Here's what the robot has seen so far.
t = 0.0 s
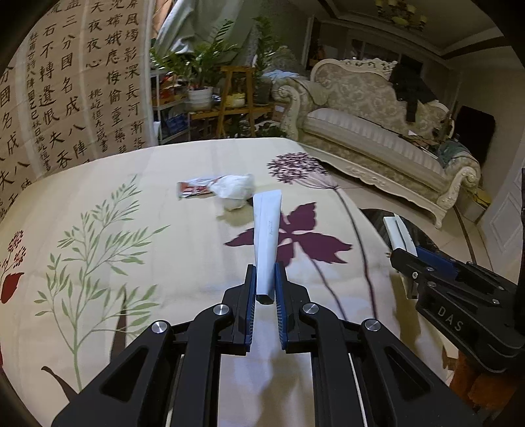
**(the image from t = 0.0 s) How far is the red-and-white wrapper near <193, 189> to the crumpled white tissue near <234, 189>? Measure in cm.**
6.6

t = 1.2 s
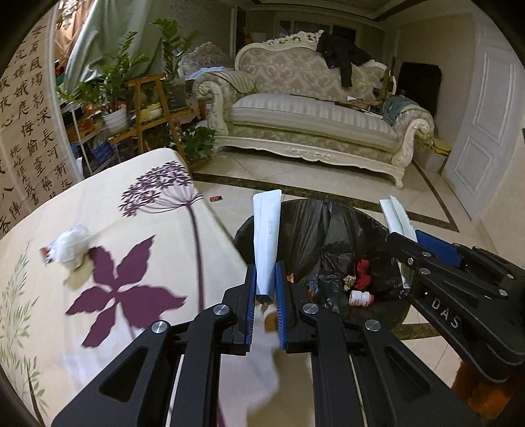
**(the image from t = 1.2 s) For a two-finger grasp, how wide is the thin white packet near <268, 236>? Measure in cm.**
1.5

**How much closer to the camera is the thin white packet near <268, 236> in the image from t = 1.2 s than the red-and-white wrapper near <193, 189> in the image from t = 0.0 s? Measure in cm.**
12.1

